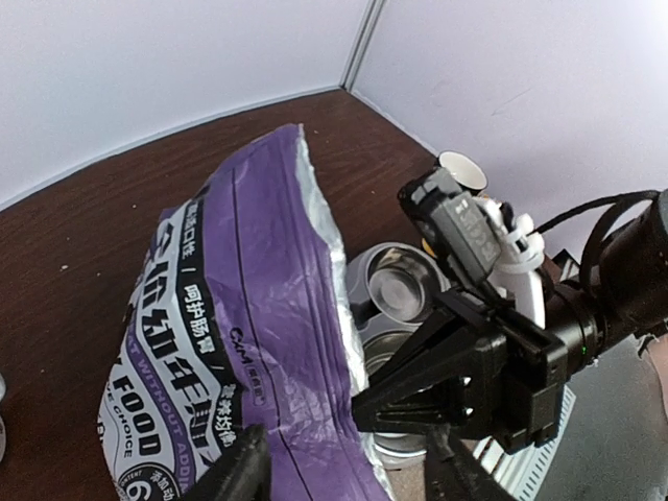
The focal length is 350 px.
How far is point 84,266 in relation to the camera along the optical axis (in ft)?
1.23

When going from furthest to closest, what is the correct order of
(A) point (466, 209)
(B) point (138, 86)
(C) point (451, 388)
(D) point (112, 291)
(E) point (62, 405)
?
(B) point (138, 86) > (D) point (112, 291) > (E) point (62, 405) > (C) point (451, 388) > (A) point (466, 209)

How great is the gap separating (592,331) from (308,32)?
760mm

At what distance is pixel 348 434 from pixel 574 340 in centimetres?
13.1

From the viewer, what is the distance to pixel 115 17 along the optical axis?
0.35 metres

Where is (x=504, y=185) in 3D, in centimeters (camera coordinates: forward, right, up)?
(74.6, 37.6, 17.7)

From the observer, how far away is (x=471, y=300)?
19.4 centimetres

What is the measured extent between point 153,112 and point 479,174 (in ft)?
2.08

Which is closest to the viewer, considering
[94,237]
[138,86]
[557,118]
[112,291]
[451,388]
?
[451,388]

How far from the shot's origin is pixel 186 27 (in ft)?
1.49

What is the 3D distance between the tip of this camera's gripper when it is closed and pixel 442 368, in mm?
79

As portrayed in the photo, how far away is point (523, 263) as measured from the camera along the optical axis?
5.77 inches

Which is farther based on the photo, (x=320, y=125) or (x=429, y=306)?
(x=320, y=125)

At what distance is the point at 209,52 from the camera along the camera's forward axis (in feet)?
1.72

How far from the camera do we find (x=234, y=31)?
52.5 cm

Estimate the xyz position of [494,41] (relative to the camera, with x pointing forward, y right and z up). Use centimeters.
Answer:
(59.4, 31.9, 46.3)

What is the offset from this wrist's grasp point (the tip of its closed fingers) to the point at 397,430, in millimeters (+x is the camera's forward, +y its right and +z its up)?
(77, 28, -36)

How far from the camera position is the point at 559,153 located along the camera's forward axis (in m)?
0.62

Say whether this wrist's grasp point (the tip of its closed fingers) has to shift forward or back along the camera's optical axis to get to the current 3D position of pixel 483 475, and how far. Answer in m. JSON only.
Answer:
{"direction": "back", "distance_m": 0.030}

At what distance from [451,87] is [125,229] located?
0.72 m

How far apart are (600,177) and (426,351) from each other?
67.8 centimetres

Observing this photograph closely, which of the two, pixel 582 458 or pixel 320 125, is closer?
pixel 582 458

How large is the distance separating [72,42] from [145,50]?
0.13 metres

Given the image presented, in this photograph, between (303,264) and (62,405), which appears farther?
(62,405)

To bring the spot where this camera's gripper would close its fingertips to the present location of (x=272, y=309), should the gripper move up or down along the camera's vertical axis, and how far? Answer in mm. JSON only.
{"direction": "up", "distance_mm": 31}

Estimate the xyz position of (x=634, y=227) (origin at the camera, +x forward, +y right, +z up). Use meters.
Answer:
(0.138, 0.150, 0.018)

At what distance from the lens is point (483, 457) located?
0.39m
